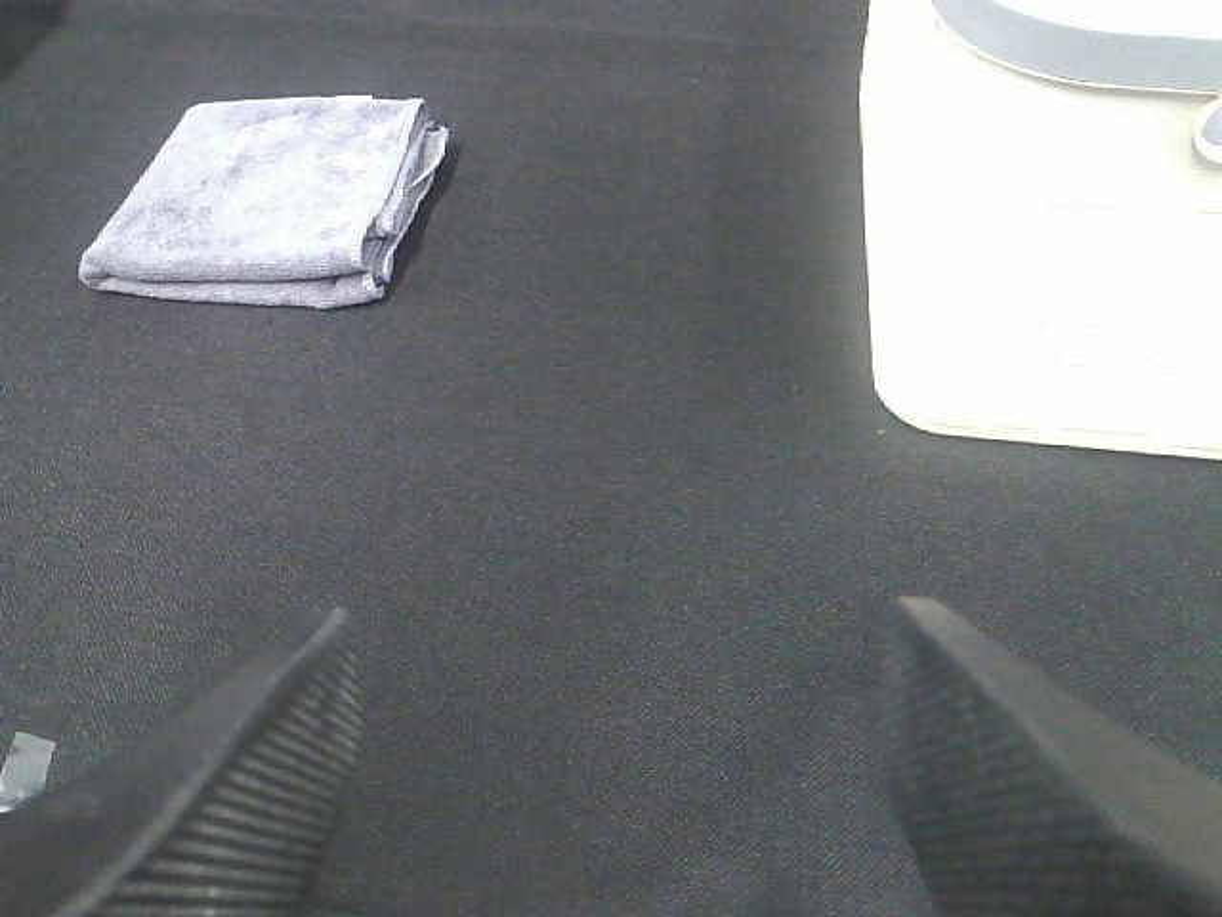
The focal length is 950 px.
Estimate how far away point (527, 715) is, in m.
0.374
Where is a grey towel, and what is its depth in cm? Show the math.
Pixel: (273, 201)
Endpoints: (133, 189), (417, 206)
Size in pixels = √((417 − 133)² + (206 − 189)²) = 285 px
Physical size ≈ 16.3 cm
Distance = focal length × physical size ÷ size in pixels = 950 × 16.3 ÷ 285 = 54.3 cm
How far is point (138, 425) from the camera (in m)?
0.472
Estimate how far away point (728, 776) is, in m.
0.357
